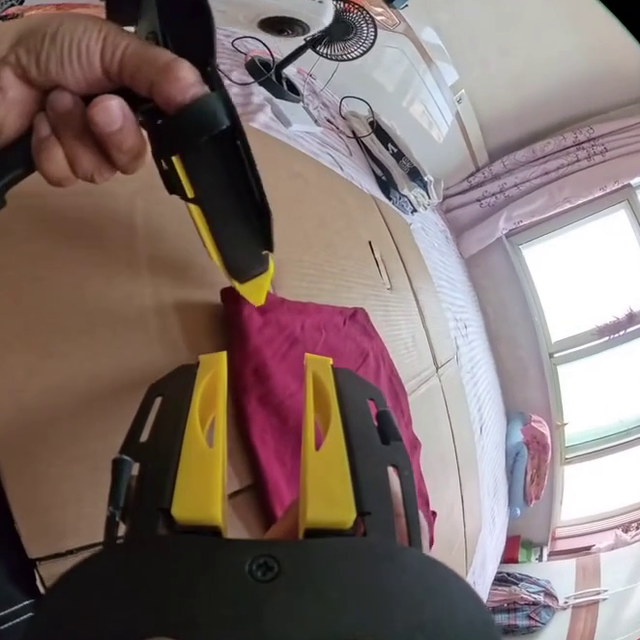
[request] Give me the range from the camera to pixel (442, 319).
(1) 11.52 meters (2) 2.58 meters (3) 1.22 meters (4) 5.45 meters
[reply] (3)
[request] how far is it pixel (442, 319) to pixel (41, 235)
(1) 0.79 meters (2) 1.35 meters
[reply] (2)
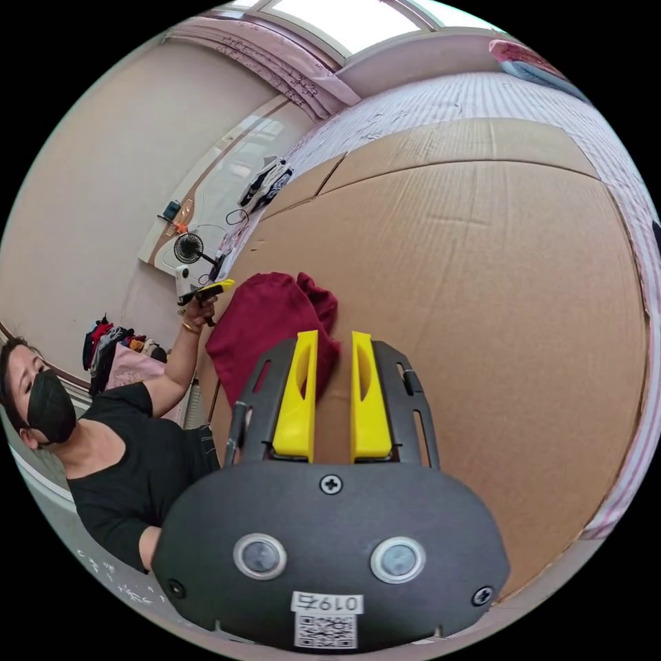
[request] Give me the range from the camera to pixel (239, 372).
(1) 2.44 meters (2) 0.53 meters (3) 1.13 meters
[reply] (2)
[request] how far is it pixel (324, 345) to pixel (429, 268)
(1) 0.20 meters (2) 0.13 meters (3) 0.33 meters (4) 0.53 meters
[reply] (1)
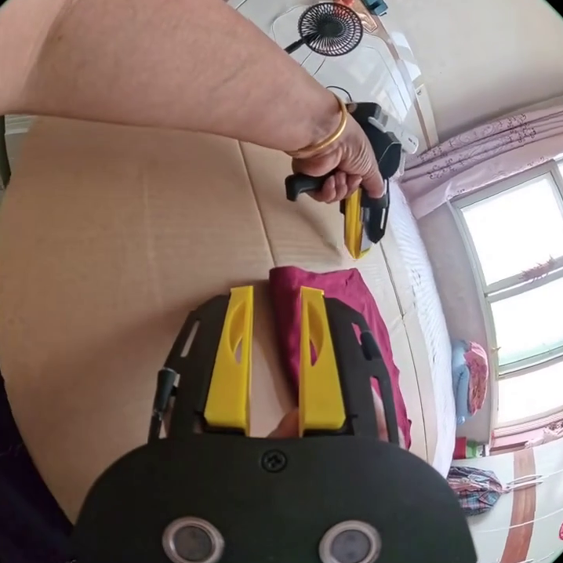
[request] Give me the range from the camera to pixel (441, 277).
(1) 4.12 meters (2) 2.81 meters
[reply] (2)
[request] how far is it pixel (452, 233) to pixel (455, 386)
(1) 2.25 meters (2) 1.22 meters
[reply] (1)
